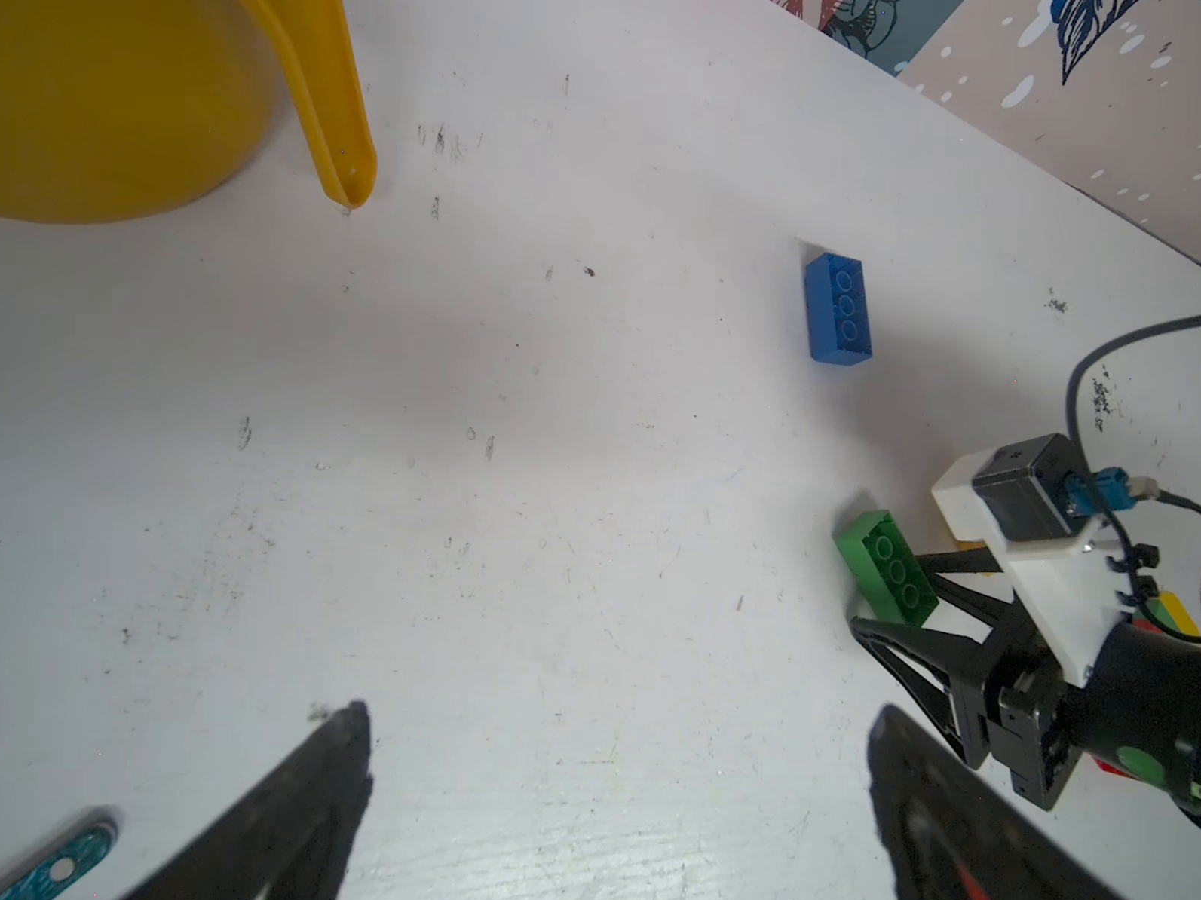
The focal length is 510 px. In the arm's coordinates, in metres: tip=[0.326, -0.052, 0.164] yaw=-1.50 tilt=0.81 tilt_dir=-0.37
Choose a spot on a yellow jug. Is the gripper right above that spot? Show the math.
Yellow jug: pixel (74, 110)
Spot straight below the gripper: (480, 641)
Error right in the image ≈ -0.138 m
Error up in the image ≈ 0.151 m
Image right, in the arm's axes = (cos(yaw), sin(yaw)) = (cos(-1.50), sin(-1.50)) = (0.071, -0.997)
Image up, in the arm's axes = (-sin(yaw), cos(yaw)) = (0.997, 0.071)
Move = error right × image right + error up × image up = -0.138 × (0.071, -0.997) + 0.151 × (0.997, 0.071) = (0.141, 0.148) m
Goal = tip + move = (0.326, -0.052) + (0.141, 0.148) = (0.467, 0.096) m
Distance to move = √(0.141² + 0.148²) = 0.204 m
Lined up (within 0.02 m)? 0.204 ≥ 0.02, so no
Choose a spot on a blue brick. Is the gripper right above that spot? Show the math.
Blue brick: pixel (841, 310)
Spot straight below the gripper: (480, 641)
Error right in the image ≈ 0.209 m
Error up in the image ≈ 0.179 m
Image right, in the arm's axes = (cos(yaw), sin(yaw)) = (cos(-1.50), sin(-1.50)) = (0.071, -0.997)
Image up, in the arm's axes = (-sin(yaw), cos(yaw)) = (0.997, 0.071)
Move = error right × image right + error up × image up = 0.209 × (0.071, -0.997) + 0.179 × (0.997, 0.071) = (0.193, -0.196) m
Goal = tip + move = (0.326, -0.052) + (0.193, -0.196) = (0.519, -0.248) m
Distance to move = √(0.193² + (-0.196)²) = 0.275 m
Lined up (within 0.02 m)? 0.275 ≥ 0.02, so no
